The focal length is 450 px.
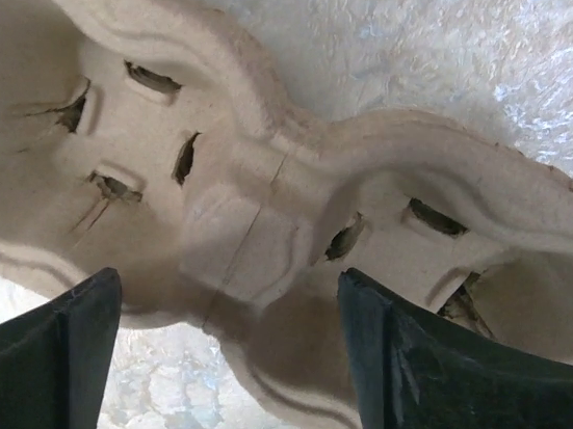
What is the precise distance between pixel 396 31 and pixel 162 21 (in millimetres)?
98

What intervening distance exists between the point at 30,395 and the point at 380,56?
6.23 inches

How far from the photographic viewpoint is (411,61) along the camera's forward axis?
0.577 ft

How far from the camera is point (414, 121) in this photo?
114mm

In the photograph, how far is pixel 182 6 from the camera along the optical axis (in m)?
0.106

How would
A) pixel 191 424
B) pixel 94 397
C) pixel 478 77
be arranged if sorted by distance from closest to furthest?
pixel 94 397
pixel 478 77
pixel 191 424

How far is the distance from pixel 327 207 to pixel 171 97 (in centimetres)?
7.4

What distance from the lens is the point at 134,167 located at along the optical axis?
168mm

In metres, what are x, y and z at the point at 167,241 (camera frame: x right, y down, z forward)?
(-0.043, 0.010, 0.158)

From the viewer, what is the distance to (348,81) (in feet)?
0.594

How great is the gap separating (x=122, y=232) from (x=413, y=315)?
0.105 metres

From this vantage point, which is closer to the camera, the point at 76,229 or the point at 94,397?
the point at 94,397

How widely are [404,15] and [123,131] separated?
0.363ft

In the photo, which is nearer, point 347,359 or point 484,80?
point 347,359

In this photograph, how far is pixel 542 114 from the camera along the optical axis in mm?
177

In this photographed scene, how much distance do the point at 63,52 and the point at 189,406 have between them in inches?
8.42

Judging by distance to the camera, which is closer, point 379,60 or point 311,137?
point 311,137

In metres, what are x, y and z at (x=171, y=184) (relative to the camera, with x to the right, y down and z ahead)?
(-0.044, -0.011, 0.167)

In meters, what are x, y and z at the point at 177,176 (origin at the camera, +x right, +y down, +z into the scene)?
(-0.041, -0.014, 0.167)

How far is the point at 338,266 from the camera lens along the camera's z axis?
6.15 inches

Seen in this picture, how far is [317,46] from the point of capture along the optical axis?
17.7 cm

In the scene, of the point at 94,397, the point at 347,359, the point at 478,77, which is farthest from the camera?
the point at 478,77

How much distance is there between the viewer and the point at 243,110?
0.111 meters
